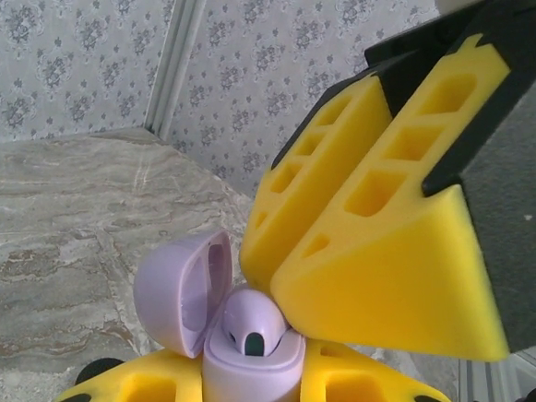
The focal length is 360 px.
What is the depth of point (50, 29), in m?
0.53
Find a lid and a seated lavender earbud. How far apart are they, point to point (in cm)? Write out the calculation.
Lid: pixel (184, 278), depth: about 6.8 cm
Seated lavender earbud: pixel (254, 323), depth: about 6.8 cm
Gap in the image plane: about 1.6 cm
Depth gap = 6.8 - 6.8 = 0.0 cm
Total distance = sqrt(gap in the image plane^2 + depth gap^2) = sqrt(1.6^2 + 0.0^2) = 1.6 cm
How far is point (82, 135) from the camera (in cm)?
66.1
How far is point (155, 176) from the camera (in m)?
0.62
